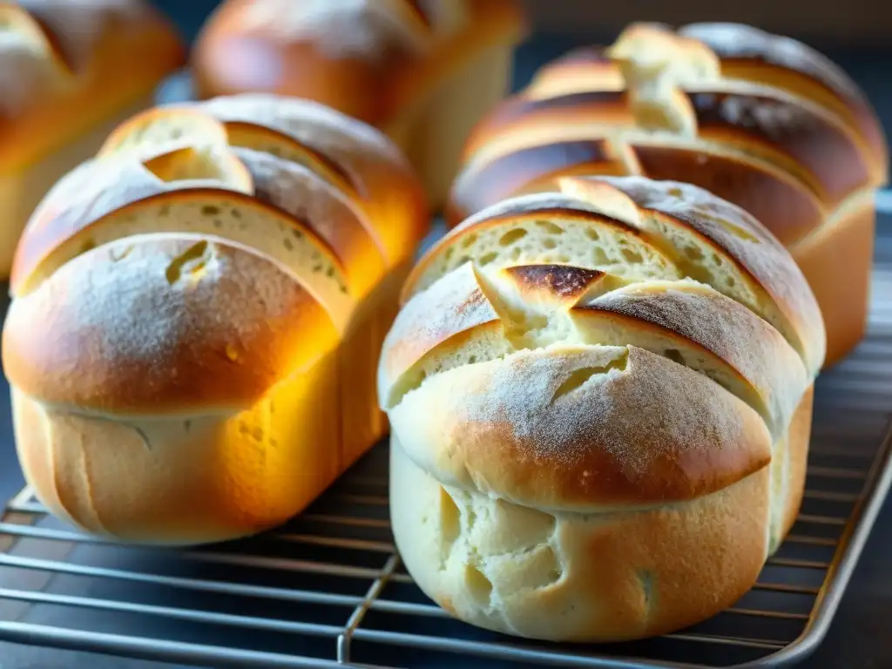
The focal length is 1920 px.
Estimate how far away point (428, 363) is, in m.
0.55
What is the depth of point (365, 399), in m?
0.65
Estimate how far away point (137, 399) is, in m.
0.56
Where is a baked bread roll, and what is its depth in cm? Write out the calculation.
Position in the image: (599, 408)
Opposite edges: (496, 630), (703, 191)
Size in the image = sqrt((703 - 496)^2 + (630 - 191)^2) = 485 px
True size ≈ 13.5 cm
Depth = focal length * true size / size in the image = 1920 * 13.5 / 485 = 53.4 cm
